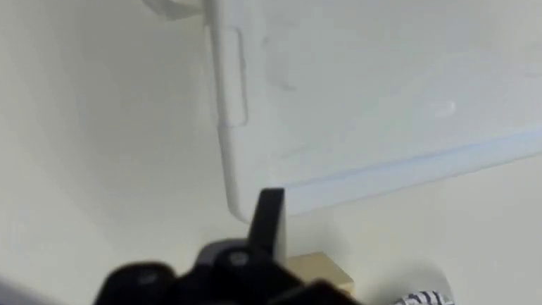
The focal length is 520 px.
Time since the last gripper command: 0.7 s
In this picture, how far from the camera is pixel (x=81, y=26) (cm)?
Roughly 38.7 centimetres from the viewpoint.
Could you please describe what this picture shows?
A blurry close-up view shows a dark gripper over a pale surface, with a large rimmed, tray-like item, a tan block-like object and part of a striped item at the bottom edge.
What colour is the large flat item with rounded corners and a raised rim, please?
The large flat item is white.
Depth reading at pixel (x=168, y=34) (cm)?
Its depth is about 41.0 centimetres.
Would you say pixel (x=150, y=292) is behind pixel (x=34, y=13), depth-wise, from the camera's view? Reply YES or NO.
NO.
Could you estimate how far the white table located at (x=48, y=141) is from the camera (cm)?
I'd say 40.2 centimetres.
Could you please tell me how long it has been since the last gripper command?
It has been 0.7 s since the last gripper command.
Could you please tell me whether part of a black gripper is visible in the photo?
Yes, it is.
